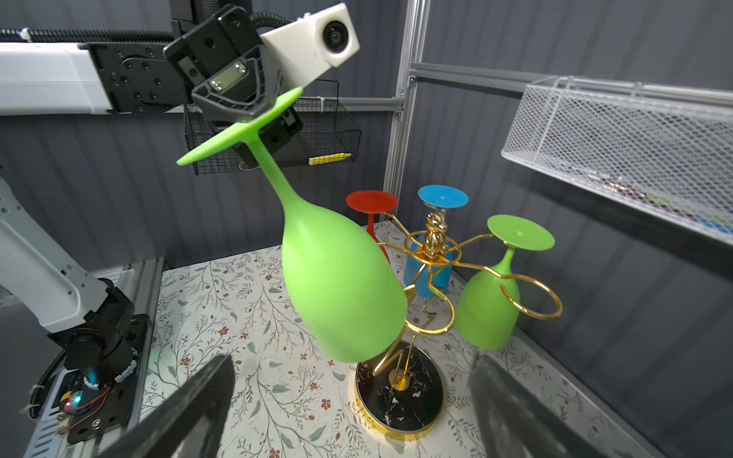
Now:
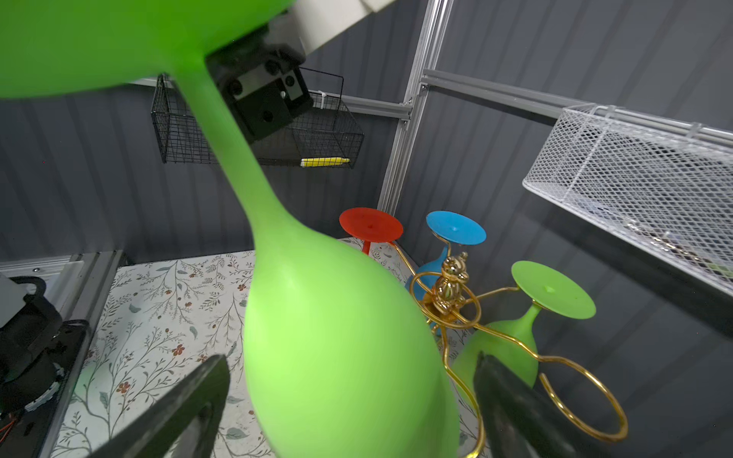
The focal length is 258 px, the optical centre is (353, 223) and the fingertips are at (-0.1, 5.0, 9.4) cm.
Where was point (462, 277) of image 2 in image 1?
[442, 227]
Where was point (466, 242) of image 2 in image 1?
[452, 206]
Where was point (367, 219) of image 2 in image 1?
[369, 197]
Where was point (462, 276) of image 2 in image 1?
[442, 226]
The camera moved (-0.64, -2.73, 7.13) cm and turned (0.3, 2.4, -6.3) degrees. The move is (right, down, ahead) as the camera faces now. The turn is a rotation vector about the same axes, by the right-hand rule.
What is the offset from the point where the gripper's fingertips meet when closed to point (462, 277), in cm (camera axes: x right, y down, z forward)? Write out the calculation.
In image 1: (442, 227)
Lens distortion: small, but non-square pixels can throw off triangulation
Depth by eye ≈ 22.2 cm
Right of the camera ≈ 9.5 cm
Down from the camera ≈ 4.4 cm
From the fingertips = (right, down, depth) − fingertips = (9.5, 4.4, 22.2) − (-0.1, 5.0, 9.4) = (9.6, -0.6, 12.8) cm
Would the fingertips close on that exact spot? no
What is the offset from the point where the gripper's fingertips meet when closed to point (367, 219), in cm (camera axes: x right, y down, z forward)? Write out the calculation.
In image 1: (369, 197)
Lens distortion: small, but non-square pixels can throw off triangulation
Depth by eye ≈ 31.4 cm
Right of the camera = (x − centre x) × depth ÷ focal length = (367 − 353) × 31.4 ÷ 258 = 1.7 cm
Down from the camera = (y − centre y) × depth ÷ focal length = (219 − 223) × 31.4 ÷ 258 = -0.5 cm
From the fingertips = (right, down, depth) − fingertips = (1.7, -0.5, 31.4) − (-0.1, 5.0, 9.4) = (1.8, -5.5, 22.0) cm
Would the fingertips close on that exact spot? no
